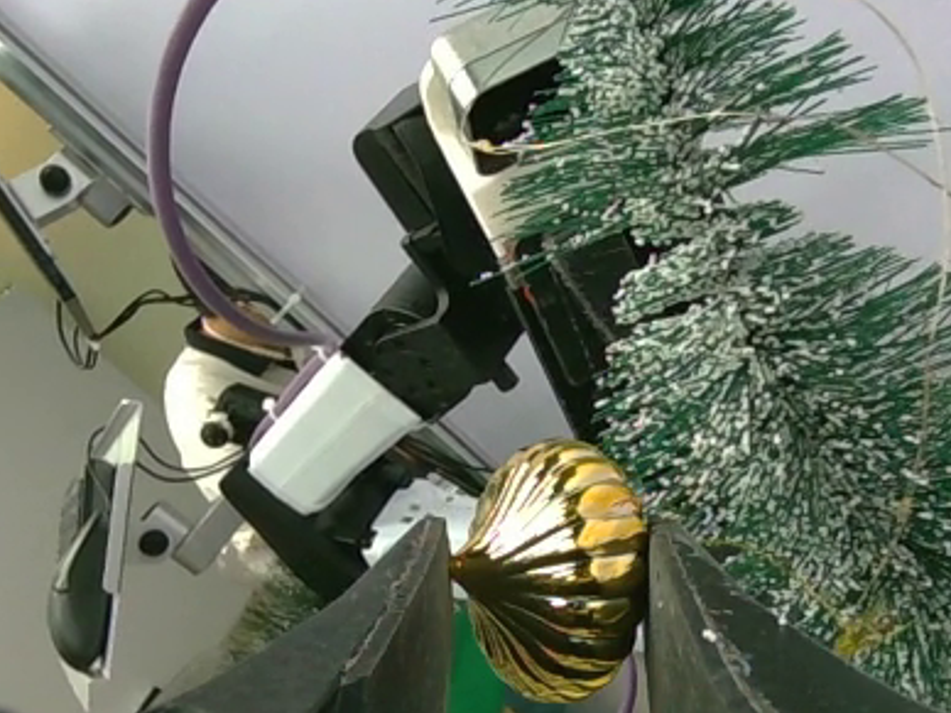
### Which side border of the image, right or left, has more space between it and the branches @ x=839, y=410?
Left

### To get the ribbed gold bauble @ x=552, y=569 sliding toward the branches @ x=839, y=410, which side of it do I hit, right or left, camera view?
Left

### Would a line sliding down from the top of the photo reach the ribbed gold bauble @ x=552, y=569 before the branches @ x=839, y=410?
No

